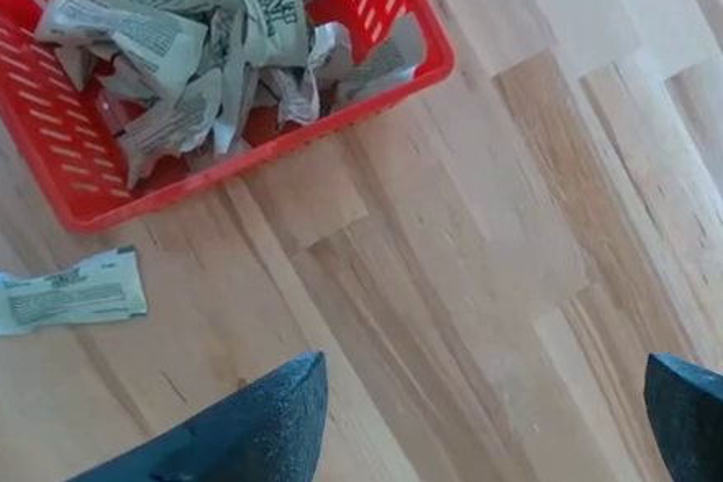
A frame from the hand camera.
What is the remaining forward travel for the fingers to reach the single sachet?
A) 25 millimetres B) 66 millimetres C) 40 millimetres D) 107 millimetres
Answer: D
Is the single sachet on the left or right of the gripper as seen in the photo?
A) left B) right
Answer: A
